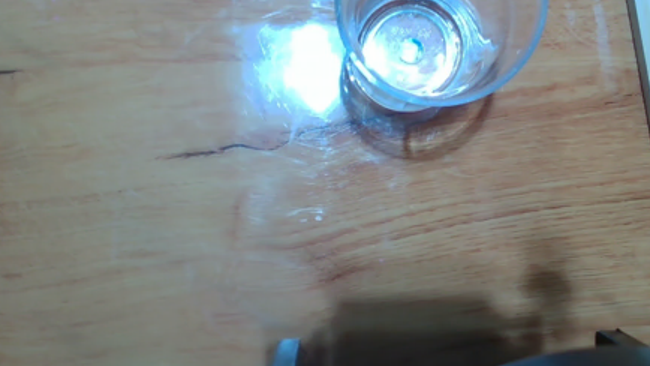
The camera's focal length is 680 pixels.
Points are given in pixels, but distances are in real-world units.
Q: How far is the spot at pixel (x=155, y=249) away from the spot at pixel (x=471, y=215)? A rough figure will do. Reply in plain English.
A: Close to 20 cm.
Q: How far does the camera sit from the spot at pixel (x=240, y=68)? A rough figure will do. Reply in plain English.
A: The spot at pixel (x=240, y=68) sits about 42 cm away.
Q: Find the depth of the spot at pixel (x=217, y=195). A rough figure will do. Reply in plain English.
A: 43 cm from the camera.
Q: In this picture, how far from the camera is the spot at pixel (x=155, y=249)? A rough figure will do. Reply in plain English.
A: Its depth is about 43 cm.
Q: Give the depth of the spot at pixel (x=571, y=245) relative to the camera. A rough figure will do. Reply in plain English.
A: 42 cm, roughly.
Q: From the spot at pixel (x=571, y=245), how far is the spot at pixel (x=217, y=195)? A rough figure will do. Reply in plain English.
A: Straight line: 22 cm.
